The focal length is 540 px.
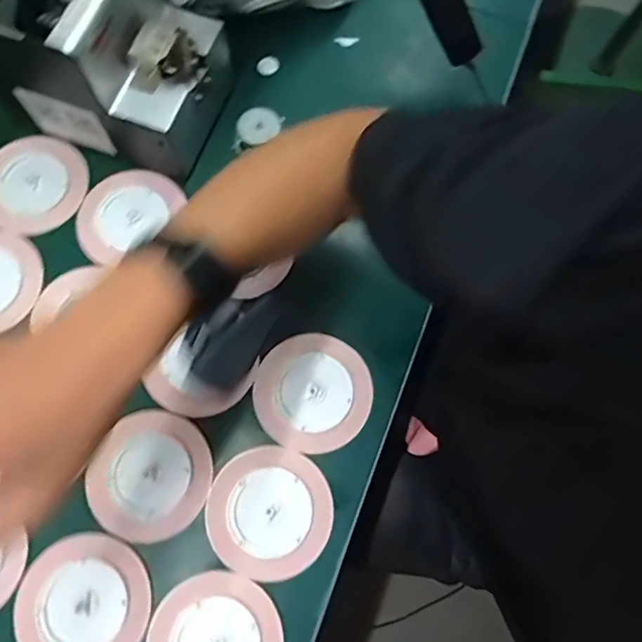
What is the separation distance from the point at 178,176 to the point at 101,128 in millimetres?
77

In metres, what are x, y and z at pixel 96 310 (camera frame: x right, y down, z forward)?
(-0.110, -0.005, 0.263)

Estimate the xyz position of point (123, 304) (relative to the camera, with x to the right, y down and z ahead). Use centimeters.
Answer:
(-9.8, -0.8, 26.8)

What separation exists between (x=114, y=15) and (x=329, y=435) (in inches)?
14.97

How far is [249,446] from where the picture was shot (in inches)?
17.80

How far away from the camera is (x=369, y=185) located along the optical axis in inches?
12.56

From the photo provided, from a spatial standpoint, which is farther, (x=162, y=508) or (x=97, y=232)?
(x=97, y=232)

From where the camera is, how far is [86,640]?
1.341ft

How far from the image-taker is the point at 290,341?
1.576 ft

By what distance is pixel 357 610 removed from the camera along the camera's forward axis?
94.0cm

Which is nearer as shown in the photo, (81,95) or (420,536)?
(81,95)

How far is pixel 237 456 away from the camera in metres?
0.45

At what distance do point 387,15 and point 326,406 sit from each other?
1.444ft

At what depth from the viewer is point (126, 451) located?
451mm

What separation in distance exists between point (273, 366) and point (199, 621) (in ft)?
0.68

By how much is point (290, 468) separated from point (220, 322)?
0.636 ft

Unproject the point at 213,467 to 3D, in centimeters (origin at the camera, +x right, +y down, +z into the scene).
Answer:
(-8.9, 12.2, 44.7)

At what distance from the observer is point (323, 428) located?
45.8 centimetres

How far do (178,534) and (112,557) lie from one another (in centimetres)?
5.3

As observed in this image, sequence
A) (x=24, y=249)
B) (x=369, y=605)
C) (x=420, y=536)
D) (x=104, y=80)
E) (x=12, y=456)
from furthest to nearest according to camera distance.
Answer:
(x=369, y=605)
(x=420, y=536)
(x=24, y=249)
(x=104, y=80)
(x=12, y=456)

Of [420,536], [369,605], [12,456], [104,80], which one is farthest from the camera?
[369,605]

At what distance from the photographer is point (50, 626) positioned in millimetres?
412

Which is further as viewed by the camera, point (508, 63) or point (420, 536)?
point (420, 536)
